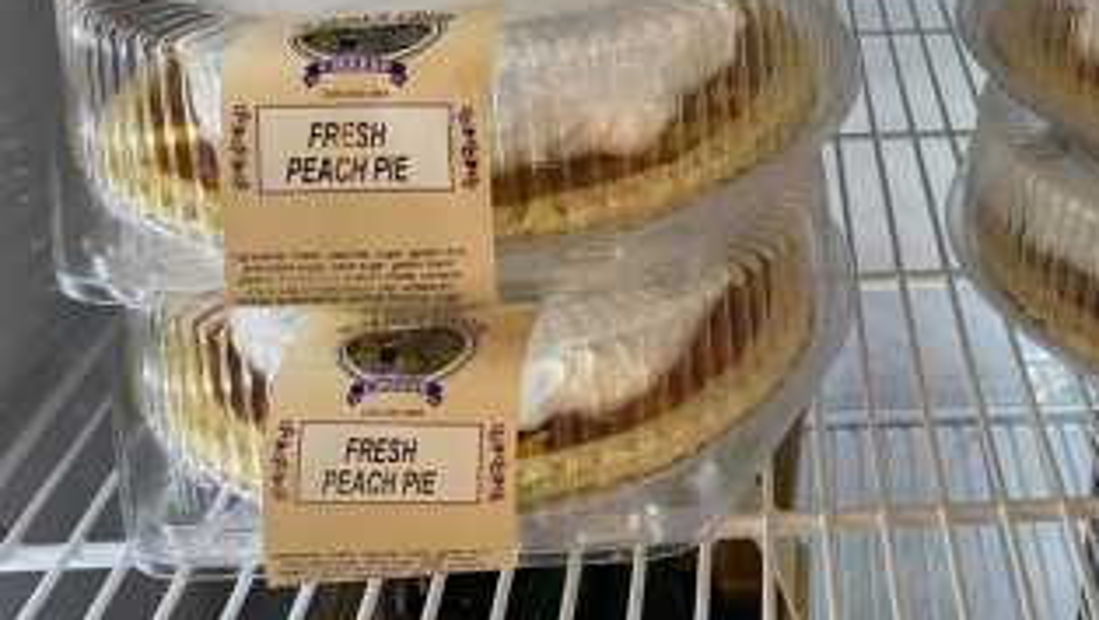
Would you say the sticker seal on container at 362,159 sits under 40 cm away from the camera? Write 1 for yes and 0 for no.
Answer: 0
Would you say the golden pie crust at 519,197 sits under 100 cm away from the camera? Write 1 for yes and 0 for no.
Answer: 1
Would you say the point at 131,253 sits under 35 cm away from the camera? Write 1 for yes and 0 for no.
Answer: 0
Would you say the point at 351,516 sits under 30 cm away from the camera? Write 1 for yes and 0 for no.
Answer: 0
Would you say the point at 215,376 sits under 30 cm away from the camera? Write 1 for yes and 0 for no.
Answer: 0
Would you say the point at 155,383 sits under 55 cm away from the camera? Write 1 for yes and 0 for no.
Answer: 0
